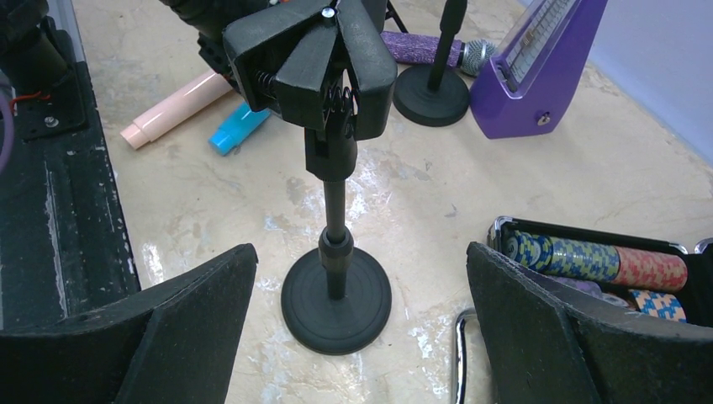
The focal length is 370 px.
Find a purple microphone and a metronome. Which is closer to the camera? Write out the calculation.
Purple microphone: at (412, 48), depth ≈ 52.0 cm
Metronome: at (523, 88), depth ≈ 43.4 cm
Comparison: 43.4 < 52.0
Closer to the camera: metronome
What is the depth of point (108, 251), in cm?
37.3
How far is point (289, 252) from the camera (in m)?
0.389
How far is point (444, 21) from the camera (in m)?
0.412
